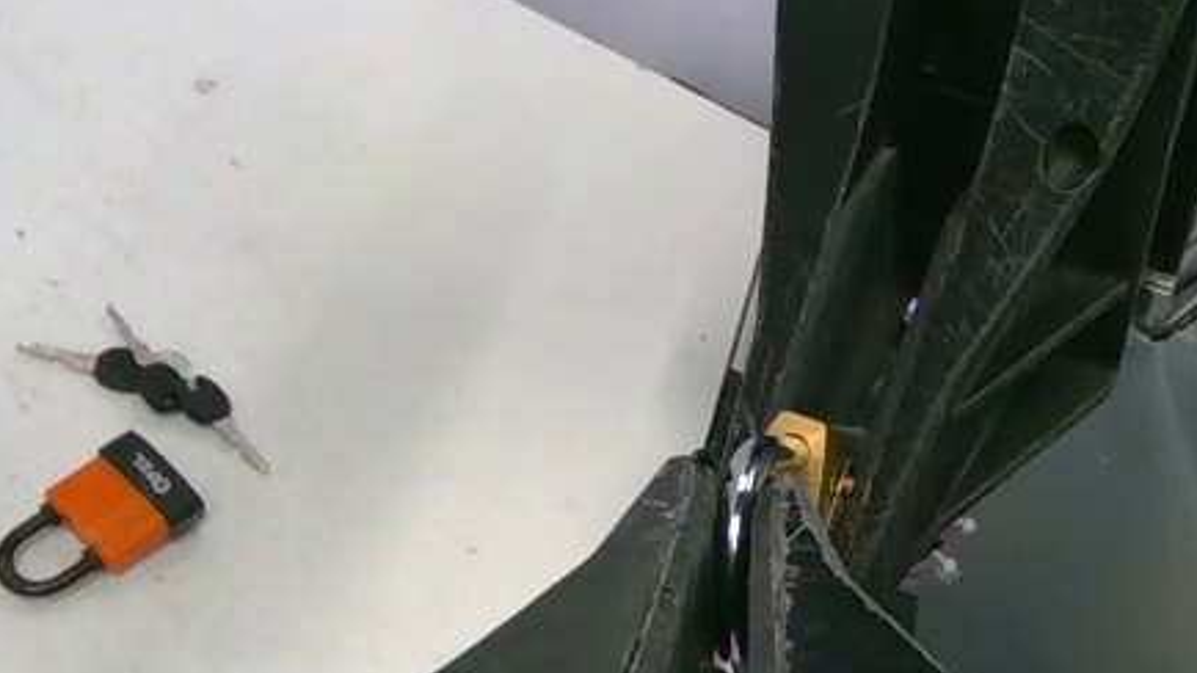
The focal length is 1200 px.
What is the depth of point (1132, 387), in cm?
83.8
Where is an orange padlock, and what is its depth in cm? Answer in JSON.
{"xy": [125, 500], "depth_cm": 47.6}
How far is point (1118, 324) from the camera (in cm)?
20.8
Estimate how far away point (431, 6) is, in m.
0.734
